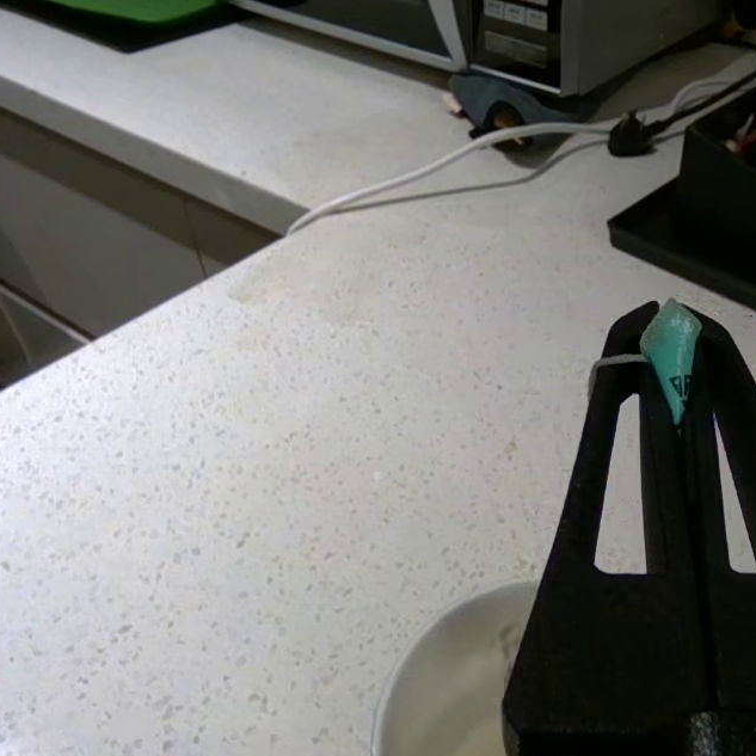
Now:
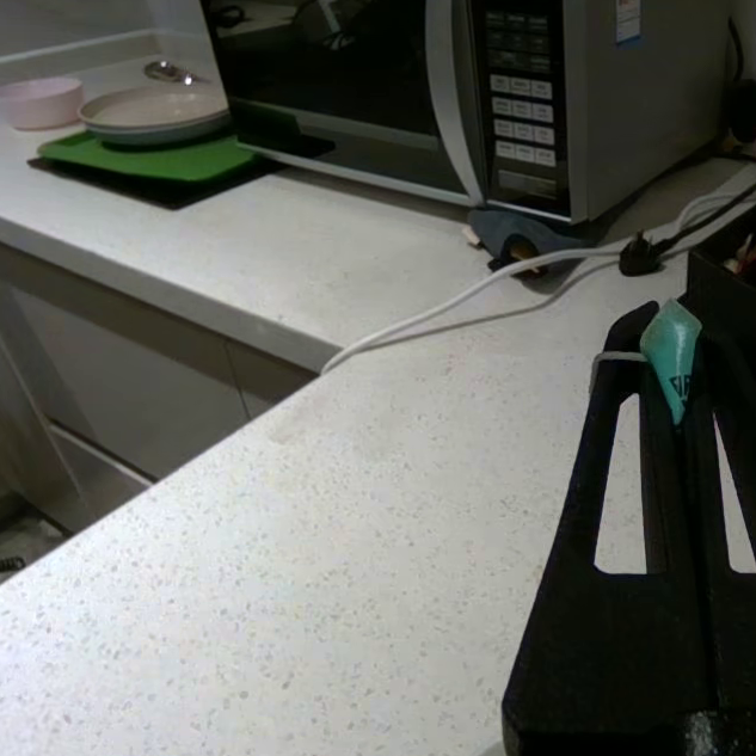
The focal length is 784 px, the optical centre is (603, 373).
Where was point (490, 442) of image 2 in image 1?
[464, 314]
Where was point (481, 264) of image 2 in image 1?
[462, 133]
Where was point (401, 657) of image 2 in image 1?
[364, 522]
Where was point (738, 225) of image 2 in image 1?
[739, 104]
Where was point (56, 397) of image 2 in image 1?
[2, 255]
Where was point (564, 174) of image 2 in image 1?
[555, 42]
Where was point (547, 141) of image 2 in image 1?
[540, 1]
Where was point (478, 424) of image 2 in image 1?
[452, 295]
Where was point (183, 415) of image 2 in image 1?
[138, 278]
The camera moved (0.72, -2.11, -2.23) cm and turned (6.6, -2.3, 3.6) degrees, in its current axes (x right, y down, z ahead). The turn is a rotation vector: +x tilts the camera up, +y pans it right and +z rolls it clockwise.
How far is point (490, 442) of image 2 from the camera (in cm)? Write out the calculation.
Match in image 1: (464, 314)
Lens distortion: small
Without the rotation = (464, 314) rotated by (-6.6, 2.3, -3.6) degrees = (496, 412)
Disparity in y = 412 - 442 = -30 px
Pixels from centre = 412 - 373 = 39 px
Depth = (focal length * move down - pixels from centre * move ahead) / disparity = (784 * (-2.11) - 39 * (-2.23)) / (-30) = (-1654.24 - (-86.97)) / (-30) = -1567.27 / (-30) = 52.2 cm
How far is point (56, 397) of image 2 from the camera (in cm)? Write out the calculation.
Match in image 1: (2, 255)
Lens distortion: too large to triangulate
Estimated depth ≈ 112.5 cm
